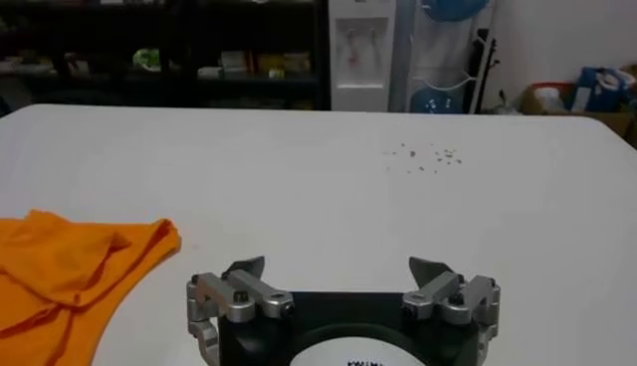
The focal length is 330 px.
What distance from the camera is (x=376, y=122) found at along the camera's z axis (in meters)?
0.609

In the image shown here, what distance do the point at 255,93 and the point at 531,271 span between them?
196.1 cm

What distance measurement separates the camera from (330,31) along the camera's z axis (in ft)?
4.910

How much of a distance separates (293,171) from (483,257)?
10.90 inches

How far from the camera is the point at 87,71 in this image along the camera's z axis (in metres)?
1.988

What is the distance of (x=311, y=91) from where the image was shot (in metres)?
2.003

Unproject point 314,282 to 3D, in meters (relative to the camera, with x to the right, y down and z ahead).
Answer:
(-0.008, 0.098, 0.335)

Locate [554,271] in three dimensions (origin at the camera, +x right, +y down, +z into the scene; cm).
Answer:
(23.9, 8.7, 33.5)

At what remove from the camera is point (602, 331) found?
284 mm

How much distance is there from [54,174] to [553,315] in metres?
0.688

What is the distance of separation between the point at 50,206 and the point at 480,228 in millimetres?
569

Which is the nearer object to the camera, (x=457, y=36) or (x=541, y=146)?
(x=541, y=146)

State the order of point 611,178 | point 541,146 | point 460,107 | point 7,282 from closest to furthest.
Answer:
point 7,282
point 611,178
point 541,146
point 460,107

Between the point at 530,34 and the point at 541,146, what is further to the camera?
the point at 530,34

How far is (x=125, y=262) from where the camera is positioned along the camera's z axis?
35.8cm

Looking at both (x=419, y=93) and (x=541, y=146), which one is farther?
(x=419, y=93)

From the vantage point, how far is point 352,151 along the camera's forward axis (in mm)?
534

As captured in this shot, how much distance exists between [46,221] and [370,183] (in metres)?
0.418

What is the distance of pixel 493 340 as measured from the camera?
280 mm

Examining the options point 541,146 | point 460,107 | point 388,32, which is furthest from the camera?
point 460,107

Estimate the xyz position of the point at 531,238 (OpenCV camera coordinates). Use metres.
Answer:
(0.238, 0.058, 0.370)

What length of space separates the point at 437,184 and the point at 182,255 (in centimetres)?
33.8

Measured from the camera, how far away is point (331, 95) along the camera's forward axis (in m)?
1.674
